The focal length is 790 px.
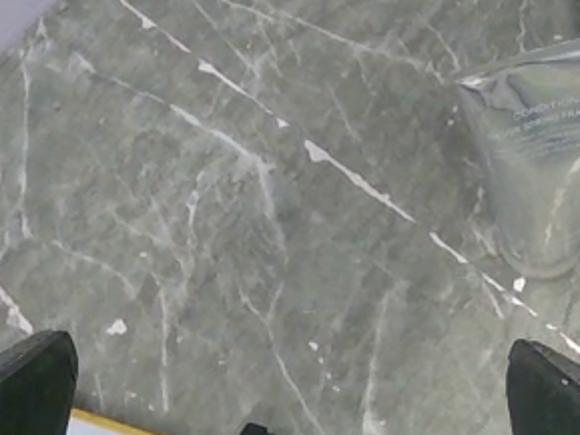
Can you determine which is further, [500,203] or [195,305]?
[195,305]

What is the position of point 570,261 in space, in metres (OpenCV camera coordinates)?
(0.161, 0.025, 0.447)

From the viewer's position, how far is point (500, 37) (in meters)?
0.541

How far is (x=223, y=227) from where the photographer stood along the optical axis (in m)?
0.534

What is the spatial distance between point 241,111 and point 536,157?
0.272m

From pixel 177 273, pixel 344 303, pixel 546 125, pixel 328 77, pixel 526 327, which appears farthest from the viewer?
pixel 328 77

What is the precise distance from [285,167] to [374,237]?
0.083 m

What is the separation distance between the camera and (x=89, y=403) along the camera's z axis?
504 mm

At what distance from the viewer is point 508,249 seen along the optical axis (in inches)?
17.75

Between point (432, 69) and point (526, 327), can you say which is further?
point (432, 69)

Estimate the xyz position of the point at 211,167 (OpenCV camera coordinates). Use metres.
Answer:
(-0.055, -0.035, 0.557)

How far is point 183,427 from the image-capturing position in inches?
18.93

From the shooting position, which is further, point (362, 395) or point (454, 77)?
point (454, 77)

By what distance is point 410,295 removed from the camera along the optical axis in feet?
1.573

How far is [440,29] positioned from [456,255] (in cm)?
17.2

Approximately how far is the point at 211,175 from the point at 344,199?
98mm

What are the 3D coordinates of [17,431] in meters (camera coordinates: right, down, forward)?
(-0.042, 0.033, 0.119)

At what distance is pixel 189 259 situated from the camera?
20.88 inches

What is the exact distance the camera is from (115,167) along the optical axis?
580 mm

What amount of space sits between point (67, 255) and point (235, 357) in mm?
153

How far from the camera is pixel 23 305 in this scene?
549 mm

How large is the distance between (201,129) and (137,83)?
0.074 meters

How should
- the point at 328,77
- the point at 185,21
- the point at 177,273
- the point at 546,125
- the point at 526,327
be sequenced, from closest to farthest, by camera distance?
the point at 546,125 → the point at 526,327 → the point at 177,273 → the point at 328,77 → the point at 185,21
